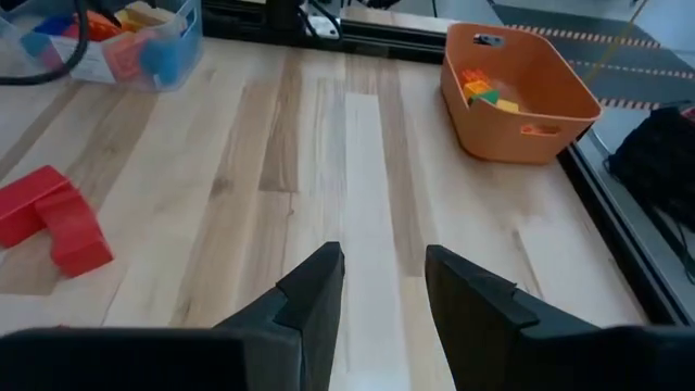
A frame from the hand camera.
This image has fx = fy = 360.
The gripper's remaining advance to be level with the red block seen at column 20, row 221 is 14.8 cm.
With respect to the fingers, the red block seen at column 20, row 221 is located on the left.
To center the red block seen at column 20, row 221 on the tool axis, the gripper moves 26.5 cm left and 5.4 cm down.
